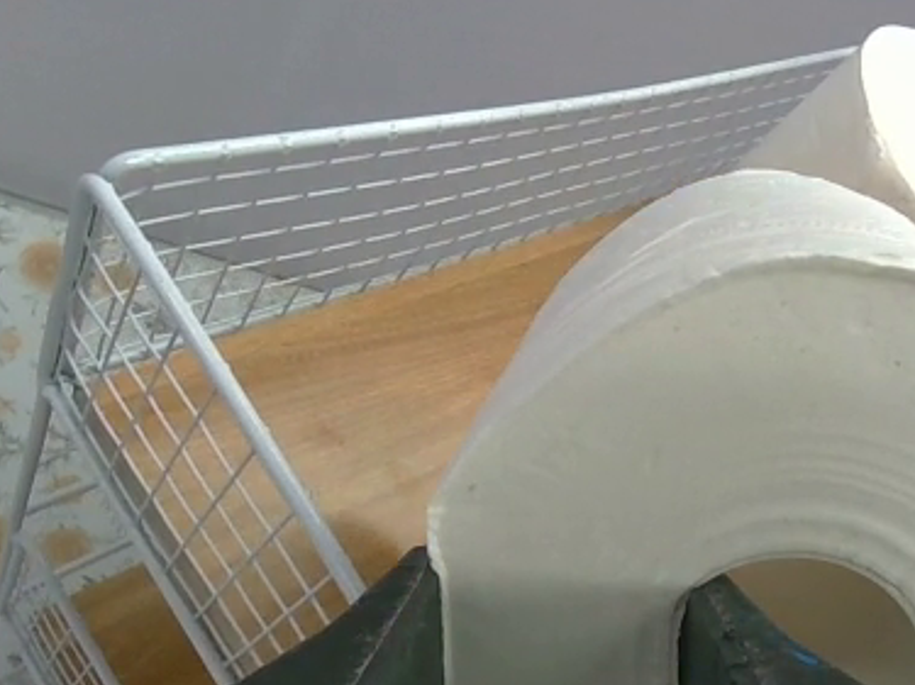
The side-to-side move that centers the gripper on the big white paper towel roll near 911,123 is 9.7cm to the right.
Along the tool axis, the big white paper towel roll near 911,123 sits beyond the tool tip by 16.7cm.
